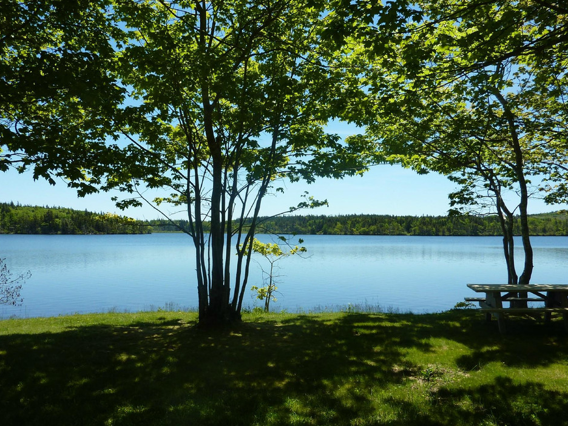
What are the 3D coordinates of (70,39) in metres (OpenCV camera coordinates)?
(-4.80, -3.89, 7.73)

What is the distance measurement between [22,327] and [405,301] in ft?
63.2

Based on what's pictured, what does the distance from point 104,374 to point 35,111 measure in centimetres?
662

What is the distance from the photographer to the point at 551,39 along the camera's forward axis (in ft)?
17.2

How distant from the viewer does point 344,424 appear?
4.25 m

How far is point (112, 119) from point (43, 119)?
1.54 metres

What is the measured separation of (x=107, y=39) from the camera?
807 centimetres

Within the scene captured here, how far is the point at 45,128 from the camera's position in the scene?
7436mm

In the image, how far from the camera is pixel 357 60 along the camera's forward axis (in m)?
9.42

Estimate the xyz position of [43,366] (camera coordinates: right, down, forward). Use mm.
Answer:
(-4182, 2661, 5922)

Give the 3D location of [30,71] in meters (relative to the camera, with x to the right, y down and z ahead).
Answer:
(-4.68, -2.61, 6.33)

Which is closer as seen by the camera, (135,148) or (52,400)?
(52,400)

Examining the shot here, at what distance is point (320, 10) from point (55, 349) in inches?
363

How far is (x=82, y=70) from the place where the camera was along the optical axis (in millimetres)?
6773

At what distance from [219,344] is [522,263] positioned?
55.7m

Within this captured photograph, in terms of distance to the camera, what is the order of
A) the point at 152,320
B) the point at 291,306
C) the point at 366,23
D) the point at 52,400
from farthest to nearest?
1. the point at 291,306
2. the point at 152,320
3. the point at 366,23
4. the point at 52,400

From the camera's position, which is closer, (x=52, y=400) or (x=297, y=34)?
(x=52, y=400)

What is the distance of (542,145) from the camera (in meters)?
12.1

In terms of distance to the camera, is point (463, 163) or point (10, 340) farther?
point (463, 163)

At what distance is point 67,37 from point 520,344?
11.7 metres

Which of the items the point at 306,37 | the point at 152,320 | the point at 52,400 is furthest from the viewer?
the point at 152,320

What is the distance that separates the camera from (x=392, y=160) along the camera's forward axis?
11.9m

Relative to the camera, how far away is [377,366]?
240 inches
